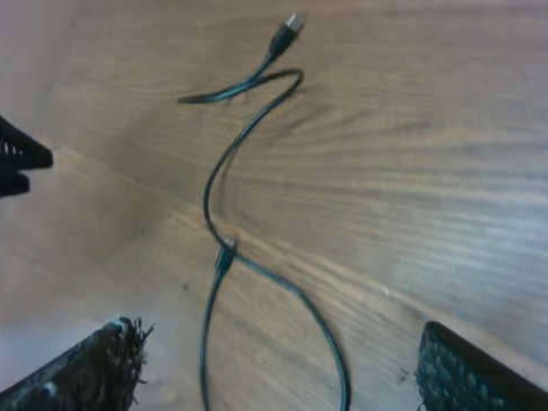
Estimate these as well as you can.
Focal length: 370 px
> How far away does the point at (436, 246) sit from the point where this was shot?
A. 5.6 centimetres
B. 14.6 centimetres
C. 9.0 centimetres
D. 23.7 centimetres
D
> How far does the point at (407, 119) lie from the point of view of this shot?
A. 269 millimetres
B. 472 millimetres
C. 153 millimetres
A
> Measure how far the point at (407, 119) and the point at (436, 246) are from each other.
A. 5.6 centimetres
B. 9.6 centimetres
B
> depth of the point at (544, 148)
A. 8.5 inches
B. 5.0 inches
A
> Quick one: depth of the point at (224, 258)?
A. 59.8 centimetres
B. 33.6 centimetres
B
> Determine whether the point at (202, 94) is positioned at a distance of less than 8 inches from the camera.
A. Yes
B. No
B
